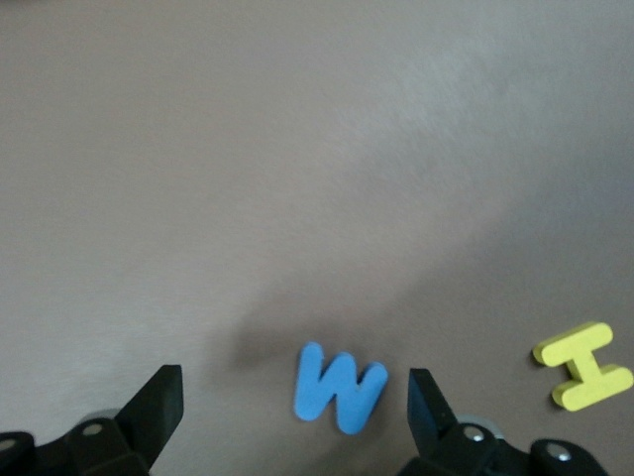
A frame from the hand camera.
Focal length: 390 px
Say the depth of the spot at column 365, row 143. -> Around 0.176 metres
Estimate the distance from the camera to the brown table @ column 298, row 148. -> Around 0.177 metres
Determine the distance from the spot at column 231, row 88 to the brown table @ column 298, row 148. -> Around 0.043 metres
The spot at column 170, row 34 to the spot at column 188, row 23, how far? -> Around 0.010 metres
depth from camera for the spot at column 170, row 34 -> Around 0.181 metres
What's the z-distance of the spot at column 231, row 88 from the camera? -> Around 0.179 metres
